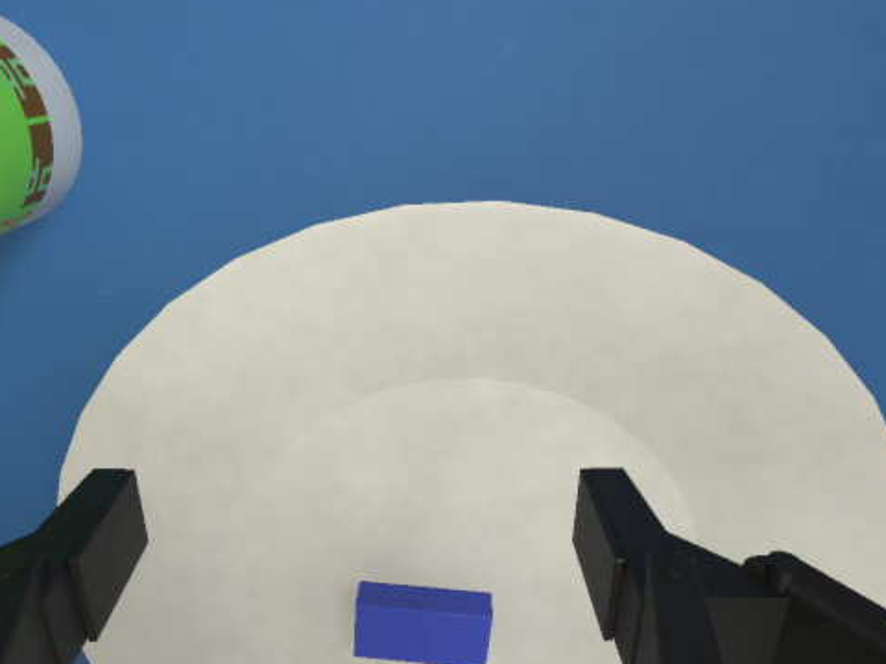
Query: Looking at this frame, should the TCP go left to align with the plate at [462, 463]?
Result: no
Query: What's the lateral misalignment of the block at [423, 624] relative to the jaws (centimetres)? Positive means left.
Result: -1.4
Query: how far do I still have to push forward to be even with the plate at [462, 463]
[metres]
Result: 0.084
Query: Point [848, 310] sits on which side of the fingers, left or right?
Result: right
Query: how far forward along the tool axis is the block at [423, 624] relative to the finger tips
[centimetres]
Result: 7.2
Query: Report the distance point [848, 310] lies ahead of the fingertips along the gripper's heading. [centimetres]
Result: 8.2
